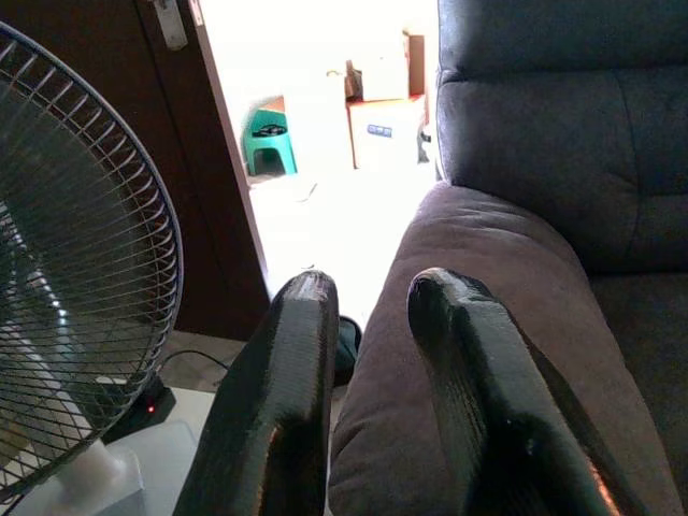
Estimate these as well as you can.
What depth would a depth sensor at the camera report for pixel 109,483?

53.7 centimeters

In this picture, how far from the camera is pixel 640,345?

55.8 centimeters

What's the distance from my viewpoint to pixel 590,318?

50.6 centimeters

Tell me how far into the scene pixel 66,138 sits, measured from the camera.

31.6 centimeters

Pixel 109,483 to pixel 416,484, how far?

42.7 centimeters

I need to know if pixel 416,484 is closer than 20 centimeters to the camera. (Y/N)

N

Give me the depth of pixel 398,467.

32.4 centimeters

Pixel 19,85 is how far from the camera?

29.5 centimeters

